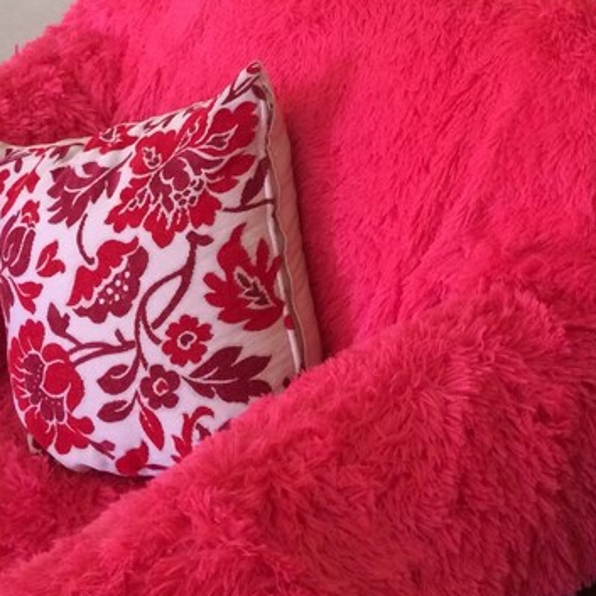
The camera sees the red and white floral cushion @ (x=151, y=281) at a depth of 2162 mm.
